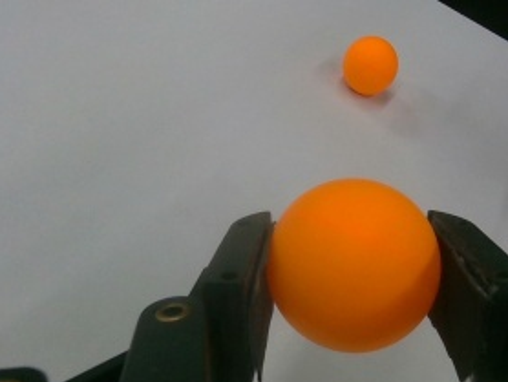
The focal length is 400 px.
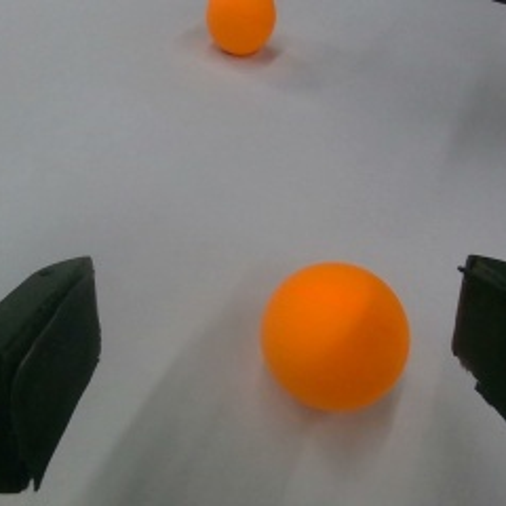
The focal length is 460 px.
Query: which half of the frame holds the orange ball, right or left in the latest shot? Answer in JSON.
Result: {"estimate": "right"}
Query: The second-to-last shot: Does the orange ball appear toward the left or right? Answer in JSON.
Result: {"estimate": "right"}
